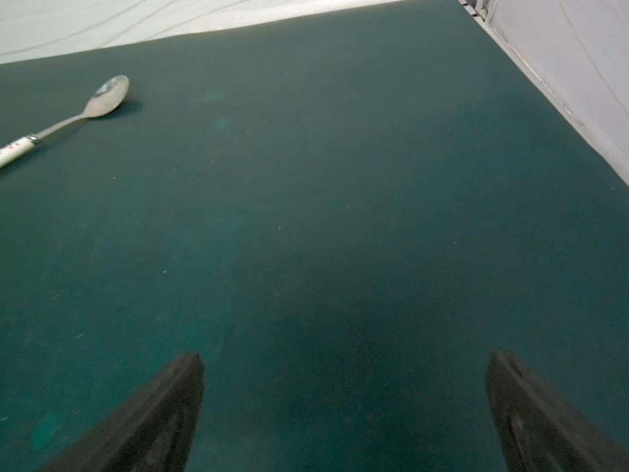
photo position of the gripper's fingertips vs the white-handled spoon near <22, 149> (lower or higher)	lower
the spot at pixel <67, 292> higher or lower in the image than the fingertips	higher
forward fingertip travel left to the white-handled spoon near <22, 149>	0.201 meters
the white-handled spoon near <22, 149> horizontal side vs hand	left
